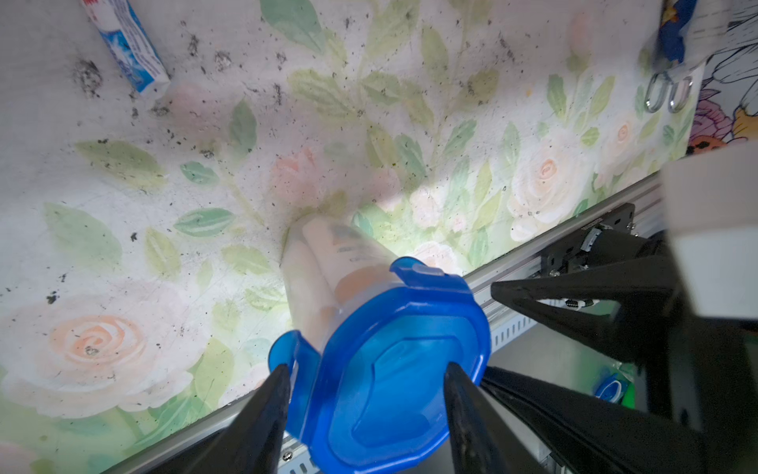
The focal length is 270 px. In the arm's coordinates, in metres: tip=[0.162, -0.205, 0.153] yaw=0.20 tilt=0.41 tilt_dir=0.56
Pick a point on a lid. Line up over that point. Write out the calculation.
Lid: at (393, 369)
Where the gripper would land: (365, 368)
Gap right in the image ≈ 0.013 m
Gap up in the image ≈ -0.007 m
Image right, in the arm's axes = (cos(yaw), sin(yaw)) = (cos(0.20), sin(0.20)) = (0.980, 0.199)
Image up, in the arm's axes = (-sin(yaw), cos(yaw)) = (-0.199, 0.980)
Move = gap right * image right + gap up * image up = 0.013 * (0.980, 0.199) + (-0.007) * (-0.199, 0.980) = (0.014, -0.004) m
Goal = tip + move = (0.162, -0.205) + (0.014, -0.004) = (0.176, -0.209) m
Distance to move = sqrt(0.014^2 + (-0.004)^2) = 0.015 m
Lined up before the move (within 0.02 m)? 0.015 < 0.02, so yes
